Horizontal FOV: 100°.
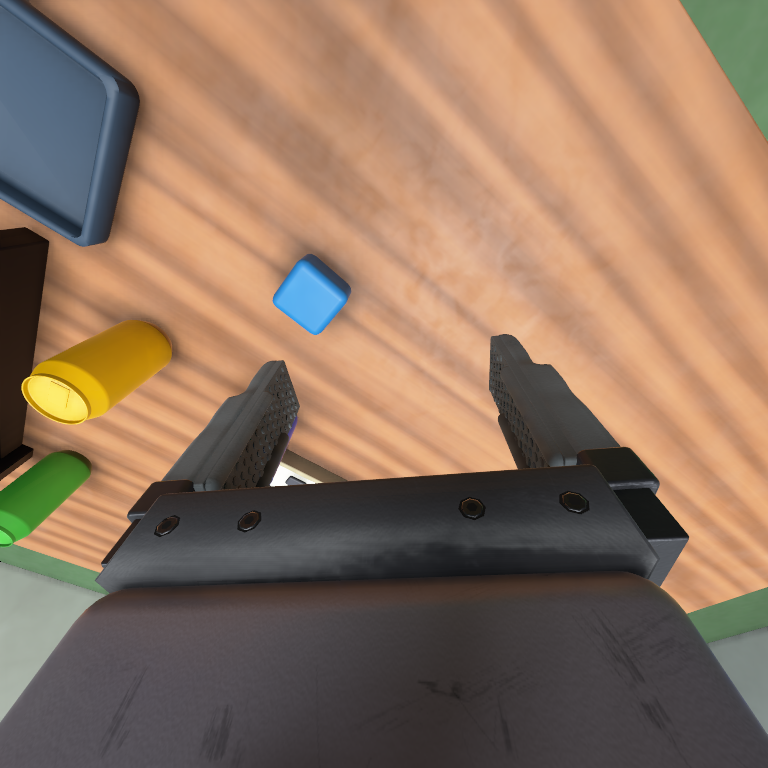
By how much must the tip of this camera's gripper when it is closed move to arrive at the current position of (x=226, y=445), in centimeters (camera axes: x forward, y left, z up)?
(-5.2, 5.2, -2.4)

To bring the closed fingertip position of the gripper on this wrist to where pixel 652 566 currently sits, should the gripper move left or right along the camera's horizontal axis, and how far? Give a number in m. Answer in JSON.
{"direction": "right", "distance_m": 0.038}

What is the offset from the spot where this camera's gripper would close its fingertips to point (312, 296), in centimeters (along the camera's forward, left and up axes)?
(13.4, 6.6, 7.4)

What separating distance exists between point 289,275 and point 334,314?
51mm

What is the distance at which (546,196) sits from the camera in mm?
273

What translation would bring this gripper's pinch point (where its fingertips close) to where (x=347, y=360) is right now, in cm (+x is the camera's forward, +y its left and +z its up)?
(21.3, 4.4, 2.2)

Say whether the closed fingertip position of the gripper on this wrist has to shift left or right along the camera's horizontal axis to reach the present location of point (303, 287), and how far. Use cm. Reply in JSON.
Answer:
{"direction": "left", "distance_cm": 7.3}

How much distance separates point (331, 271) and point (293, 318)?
5.7 cm

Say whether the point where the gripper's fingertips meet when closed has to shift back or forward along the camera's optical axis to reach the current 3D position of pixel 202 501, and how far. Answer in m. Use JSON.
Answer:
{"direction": "back", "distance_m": 0.084}

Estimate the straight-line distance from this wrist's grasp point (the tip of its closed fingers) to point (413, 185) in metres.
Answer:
0.205

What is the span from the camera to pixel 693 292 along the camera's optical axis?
1.014 feet

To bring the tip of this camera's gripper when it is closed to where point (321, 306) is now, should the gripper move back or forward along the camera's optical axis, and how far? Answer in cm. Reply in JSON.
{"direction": "forward", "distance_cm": 13.9}

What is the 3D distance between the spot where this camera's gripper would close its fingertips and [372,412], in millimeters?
256

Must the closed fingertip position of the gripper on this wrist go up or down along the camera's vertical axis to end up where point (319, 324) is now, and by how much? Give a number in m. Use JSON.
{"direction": "up", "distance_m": 0.051}

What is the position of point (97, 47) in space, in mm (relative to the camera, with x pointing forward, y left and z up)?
(236, 212, 249)

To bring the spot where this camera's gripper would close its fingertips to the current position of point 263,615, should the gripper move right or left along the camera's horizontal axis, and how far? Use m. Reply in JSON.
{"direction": "left", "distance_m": 0.020}

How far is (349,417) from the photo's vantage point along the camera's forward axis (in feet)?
1.350

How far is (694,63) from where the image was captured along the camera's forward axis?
226 mm

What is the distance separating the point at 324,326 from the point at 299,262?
6.0 centimetres

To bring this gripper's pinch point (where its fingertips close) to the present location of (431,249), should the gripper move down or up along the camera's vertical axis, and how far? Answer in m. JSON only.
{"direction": "up", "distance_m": 0.121}
